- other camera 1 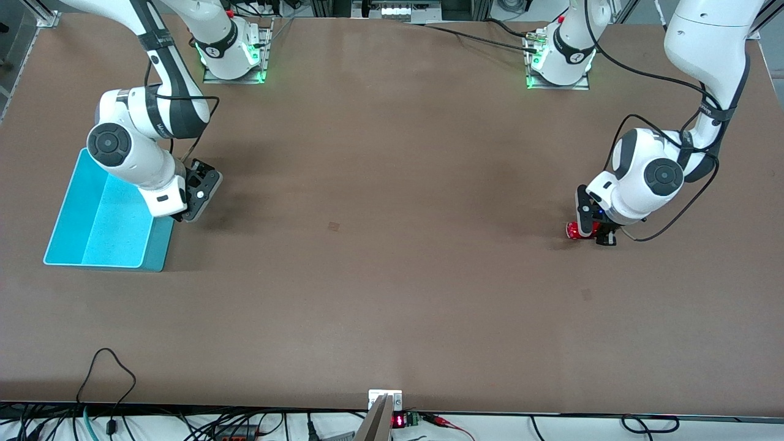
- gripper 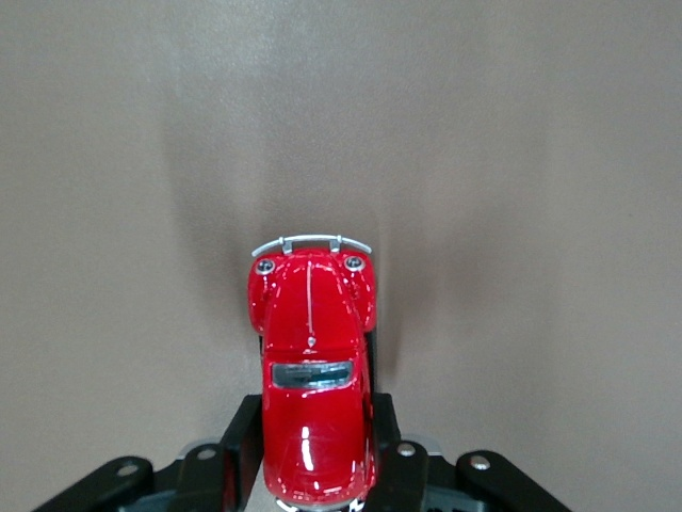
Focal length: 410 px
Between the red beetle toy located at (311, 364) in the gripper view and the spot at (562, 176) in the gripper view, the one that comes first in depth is the red beetle toy located at (311, 364) in the gripper view.
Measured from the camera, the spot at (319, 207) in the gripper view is 0.160 m away.
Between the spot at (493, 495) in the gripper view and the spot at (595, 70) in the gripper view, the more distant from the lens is the spot at (595, 70) in the gripper view.
